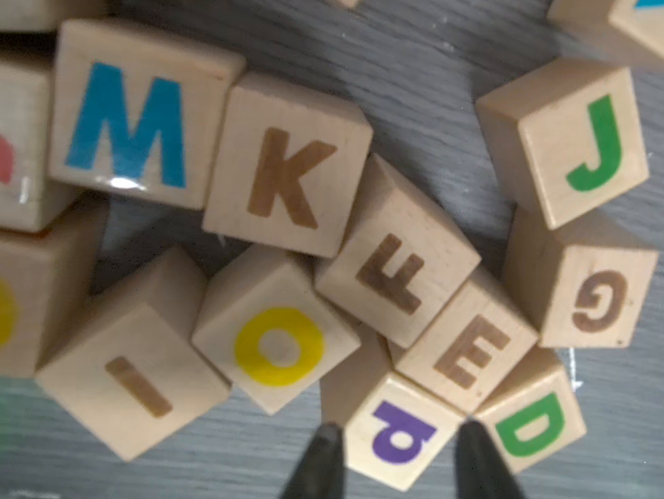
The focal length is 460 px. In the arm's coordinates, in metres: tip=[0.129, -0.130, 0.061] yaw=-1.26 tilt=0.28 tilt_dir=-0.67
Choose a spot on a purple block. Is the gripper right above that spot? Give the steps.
Purple block: pixel (399, 447)
Spot straight below the gripper: (367, 380)
Error right in the image ≈ 0.008 m
Error up in the image ≈ -0.020 m
Image right, in the arm's axes = (cos(yaw), sin(yaw)) = (cos(-1.26), sin(-1.26)) = (0.306, -0.952)
Image up, in the arm's axes = (-sin(yaw), cos(yaw)) = (0.952, 0.306)
Move = error right × image right + error up × image up = 0.008 × (0.306, -0.952) + (-0.020) × (0.952, 0.306) = (-0.017, -0.014) m
New position = tip + move = (0.129, -0.130) + (-0.017, -0.014) = (0.112, -0.144) m
Distance to move = √((-0.017)² + (-0.014)²) = 0.022 m
Lined up (within 0.02 m)? 0.022 ≥ 0.02, so no
